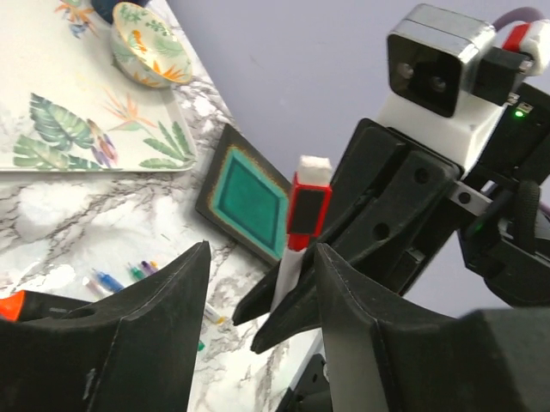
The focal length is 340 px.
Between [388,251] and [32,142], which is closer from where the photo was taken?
[388,251]

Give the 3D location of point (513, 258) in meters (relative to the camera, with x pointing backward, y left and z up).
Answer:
(-0.221, -0.156, -0.032)

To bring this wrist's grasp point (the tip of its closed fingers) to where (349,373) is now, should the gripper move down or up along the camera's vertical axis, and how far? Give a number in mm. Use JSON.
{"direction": "down", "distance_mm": 21}

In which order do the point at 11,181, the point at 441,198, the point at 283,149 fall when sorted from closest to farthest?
1. the point at 441,198
2. the point at 11,181
3. the point at 283,149

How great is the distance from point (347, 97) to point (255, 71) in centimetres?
18.9

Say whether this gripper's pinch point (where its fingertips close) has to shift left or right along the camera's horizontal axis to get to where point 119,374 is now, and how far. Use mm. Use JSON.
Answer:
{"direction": "left", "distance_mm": 24}

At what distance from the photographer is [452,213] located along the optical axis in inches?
6.95

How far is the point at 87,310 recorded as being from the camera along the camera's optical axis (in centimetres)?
7.8

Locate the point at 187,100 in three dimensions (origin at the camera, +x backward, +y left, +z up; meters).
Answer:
(-0.555, 0.148, 0.181)

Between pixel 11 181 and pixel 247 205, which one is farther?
pixel 247 205

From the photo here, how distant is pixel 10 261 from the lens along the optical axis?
0.270 meters

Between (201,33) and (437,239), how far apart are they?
65.9 cm

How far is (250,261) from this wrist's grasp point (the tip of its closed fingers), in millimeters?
361

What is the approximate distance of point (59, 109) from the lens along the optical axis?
35.5 centimetres

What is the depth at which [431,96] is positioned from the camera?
0.168 m

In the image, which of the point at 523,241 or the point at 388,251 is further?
the point at 523,241

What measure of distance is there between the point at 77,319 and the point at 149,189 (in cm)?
36.5

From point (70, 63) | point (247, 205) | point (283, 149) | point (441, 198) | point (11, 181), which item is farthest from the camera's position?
point (283, 149)

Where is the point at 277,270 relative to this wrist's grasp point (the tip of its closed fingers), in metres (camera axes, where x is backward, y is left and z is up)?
(-0.017, -0.006, -0.011)

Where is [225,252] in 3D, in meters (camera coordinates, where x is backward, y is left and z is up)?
(-0.471, 0.072, -0.060)

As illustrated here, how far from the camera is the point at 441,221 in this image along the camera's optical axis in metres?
0.182

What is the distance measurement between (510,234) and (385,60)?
416 mm

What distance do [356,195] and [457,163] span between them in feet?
0.177

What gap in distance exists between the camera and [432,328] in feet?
0.137

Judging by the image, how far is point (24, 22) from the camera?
36.7 cm

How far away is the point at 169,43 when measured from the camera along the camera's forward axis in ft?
1.639

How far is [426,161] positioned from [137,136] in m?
0.374
